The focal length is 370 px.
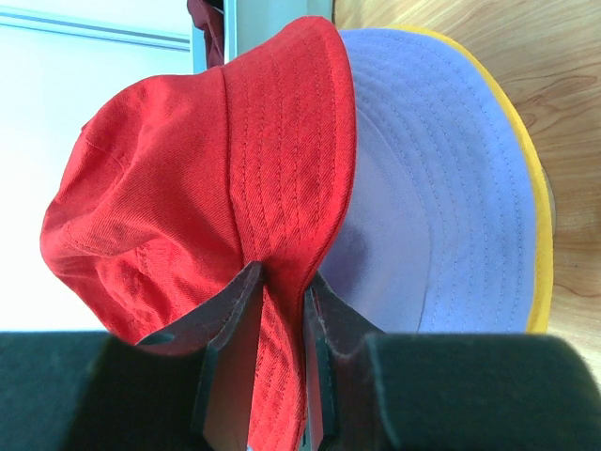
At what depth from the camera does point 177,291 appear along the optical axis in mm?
169

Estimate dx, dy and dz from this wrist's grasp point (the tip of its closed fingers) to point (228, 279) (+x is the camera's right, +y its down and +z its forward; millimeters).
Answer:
(-22, 4, 3)

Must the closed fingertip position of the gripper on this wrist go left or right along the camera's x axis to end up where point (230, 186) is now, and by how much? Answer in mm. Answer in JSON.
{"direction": "left", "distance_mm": 21}

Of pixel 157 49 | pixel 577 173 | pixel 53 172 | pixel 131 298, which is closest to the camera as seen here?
pixel 131 298

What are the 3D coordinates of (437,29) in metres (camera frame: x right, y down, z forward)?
(0.122, -0.169, 0.316)

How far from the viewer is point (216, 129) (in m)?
0.154

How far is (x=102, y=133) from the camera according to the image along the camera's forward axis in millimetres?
184

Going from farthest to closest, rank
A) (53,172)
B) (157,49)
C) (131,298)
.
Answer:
(157,49)
(53,172)
(131,298)

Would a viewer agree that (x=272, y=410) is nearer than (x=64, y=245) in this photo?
Yes

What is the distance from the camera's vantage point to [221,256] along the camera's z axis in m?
0.152

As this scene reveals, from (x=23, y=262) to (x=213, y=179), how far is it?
83.5 centimetres

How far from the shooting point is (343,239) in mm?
165

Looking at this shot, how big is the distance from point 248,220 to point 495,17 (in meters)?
0.254

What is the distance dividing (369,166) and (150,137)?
101 mm

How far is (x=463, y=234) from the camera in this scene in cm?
17.5

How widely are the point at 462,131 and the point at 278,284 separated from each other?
12.0 cm

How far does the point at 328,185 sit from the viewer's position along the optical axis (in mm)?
130

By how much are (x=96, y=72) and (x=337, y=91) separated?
0.879 meters

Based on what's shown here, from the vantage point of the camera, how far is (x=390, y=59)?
0.673 feet

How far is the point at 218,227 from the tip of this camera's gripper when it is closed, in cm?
3.2

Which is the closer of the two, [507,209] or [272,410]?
[272,410]

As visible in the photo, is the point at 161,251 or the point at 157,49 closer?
the point at 161,251

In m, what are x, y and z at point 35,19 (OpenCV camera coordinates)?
(-0.548, -0.425, 0.755)

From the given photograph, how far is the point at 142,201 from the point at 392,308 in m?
0.121

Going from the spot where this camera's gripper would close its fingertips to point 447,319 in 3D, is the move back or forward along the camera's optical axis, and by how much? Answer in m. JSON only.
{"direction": "forward", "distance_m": 0.023}

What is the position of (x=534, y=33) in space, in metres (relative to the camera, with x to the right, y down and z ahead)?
(0.159, -0.127, 0.242)

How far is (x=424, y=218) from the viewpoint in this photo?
0.177m
